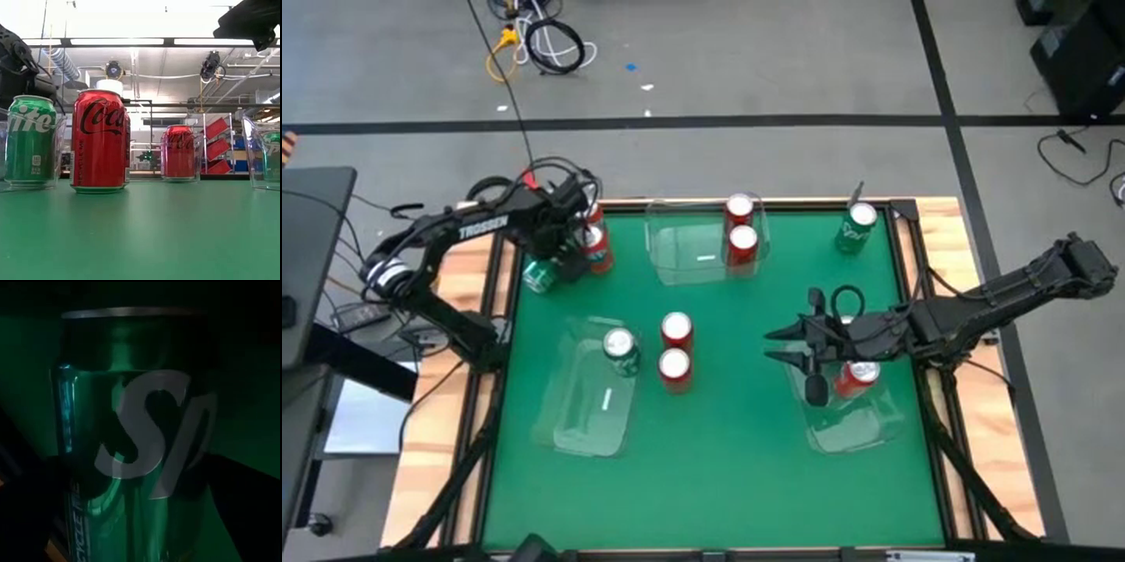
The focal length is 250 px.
**Question:** offset fingertips→the green soda can seen at (131,429), gripper frame, all three axes
Give it in centimetres.
**Answer:** 0.3cm left, 2.5cm up and 1.9cm back, relative to the hand.

